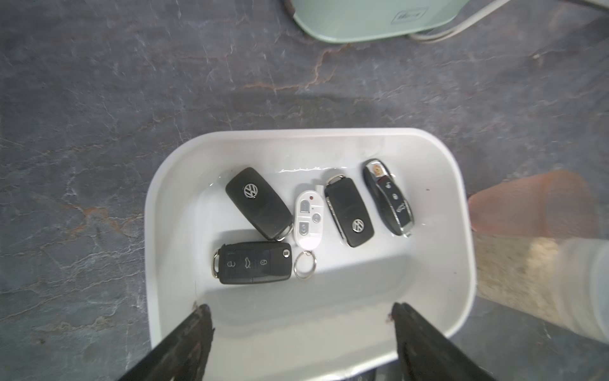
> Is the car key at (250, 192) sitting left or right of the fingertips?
left
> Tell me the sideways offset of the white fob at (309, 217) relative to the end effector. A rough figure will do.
right: 7 mm
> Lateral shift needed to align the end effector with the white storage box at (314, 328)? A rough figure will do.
right: 11 mm
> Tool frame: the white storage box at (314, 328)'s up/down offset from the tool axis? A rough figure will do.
down: 104 mm
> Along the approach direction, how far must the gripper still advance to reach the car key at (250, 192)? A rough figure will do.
approximately 105 mm
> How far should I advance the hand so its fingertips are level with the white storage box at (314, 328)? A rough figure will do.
approximately 59 mm
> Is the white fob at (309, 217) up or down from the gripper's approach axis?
down
